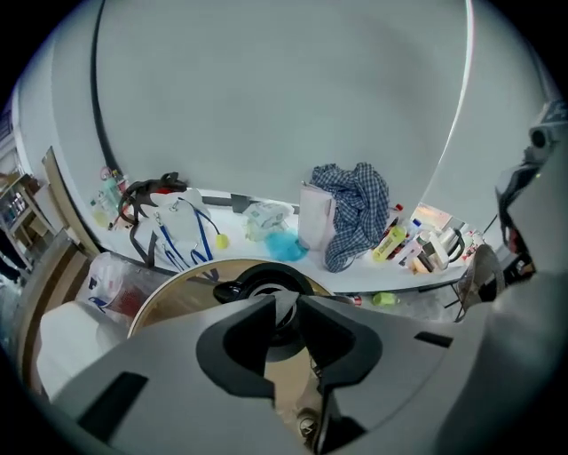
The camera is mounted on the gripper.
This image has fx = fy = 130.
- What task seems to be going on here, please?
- The gripper seems to be reaching toward or handling a black object on the round table.
- Which would the camera see as farther away: point [324, 211] or point [224, 299]?
- That would be point [324, 211].
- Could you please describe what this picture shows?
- A fisheye view from above a black-jawed gripper shows a round table in front of a white ledge cluttered with bags, a crumpled cloth, bottles and other items, with a plain grey wall or panel behind.
- depth of the point seen at [237, 289]
- Looks like 14.9 cm.
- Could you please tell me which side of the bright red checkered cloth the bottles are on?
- The checkered cloth is dark blue and white, not red; the bottles are to its right.
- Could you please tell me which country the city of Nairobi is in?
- Nairobi is in Kenya.
- Which is farther out, point [285, 256] or point [335, 151]?
- I think point [285, 256].
- Is point [217, 179] further away from the camera than point [358, 233]?
- Yes.
